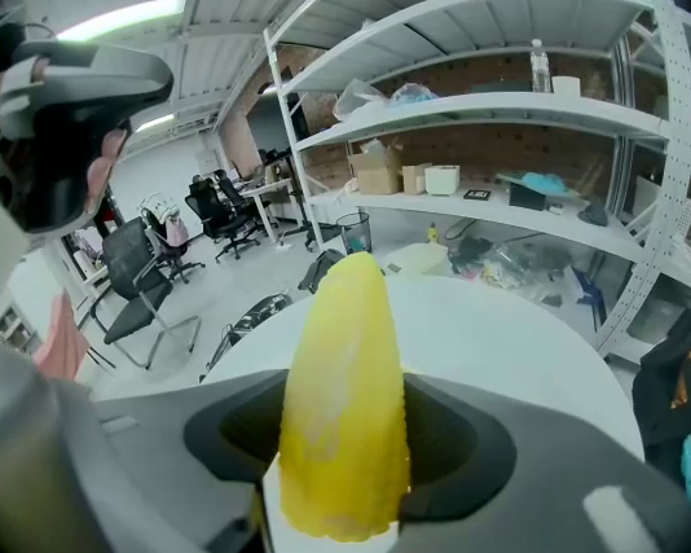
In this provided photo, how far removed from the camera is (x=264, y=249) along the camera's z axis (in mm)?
2342

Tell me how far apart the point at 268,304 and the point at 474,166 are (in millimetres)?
1616

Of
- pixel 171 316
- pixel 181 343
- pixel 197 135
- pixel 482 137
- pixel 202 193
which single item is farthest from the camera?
pixel 197 135

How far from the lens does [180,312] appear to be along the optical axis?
1.580 m

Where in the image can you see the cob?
(339, 390)

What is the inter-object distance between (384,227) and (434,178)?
2.888 feet

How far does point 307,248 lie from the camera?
6.605 feet

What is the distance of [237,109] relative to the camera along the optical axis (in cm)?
250.0

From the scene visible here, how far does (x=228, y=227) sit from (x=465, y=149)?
250.5 cm

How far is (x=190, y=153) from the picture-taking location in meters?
3.396

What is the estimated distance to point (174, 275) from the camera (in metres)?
2.125

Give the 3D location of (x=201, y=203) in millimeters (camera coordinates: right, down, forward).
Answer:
(-1897, -950, 2137)

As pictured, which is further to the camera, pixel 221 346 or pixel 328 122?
pixel 328 122

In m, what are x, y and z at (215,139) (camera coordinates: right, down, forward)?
(-3.138, -3.292, 3.598)

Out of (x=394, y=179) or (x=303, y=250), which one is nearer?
(x=394, y=179)

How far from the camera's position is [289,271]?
174.9 centimetres

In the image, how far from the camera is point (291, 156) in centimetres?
167.1

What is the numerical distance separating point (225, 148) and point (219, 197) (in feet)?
7.427
